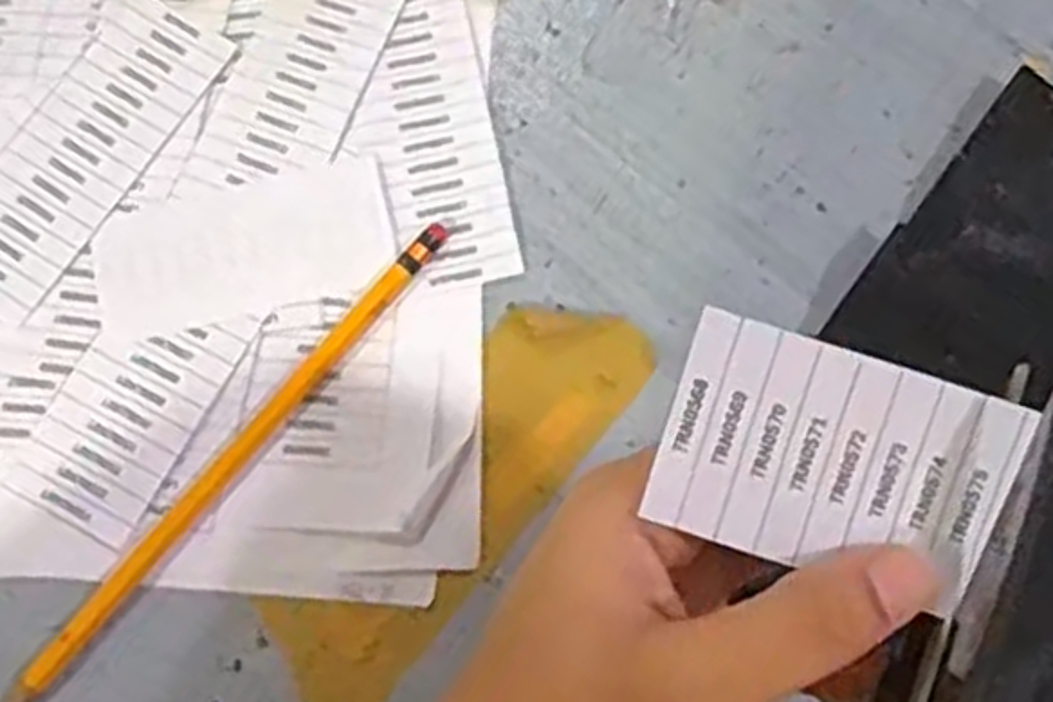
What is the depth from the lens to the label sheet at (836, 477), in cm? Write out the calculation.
Opposite edges: (668, 411), (999, 516)
True span across the line of sight: about 6.7 cm
Span in pixels = sqrt((999 - 668)^2 + (516 - 411)^2) = 347 px
Focal length: about 1160 px
Distance = focal length * true span / span in pixels = 1160 * 6.7 / 347 = 22.4 cm
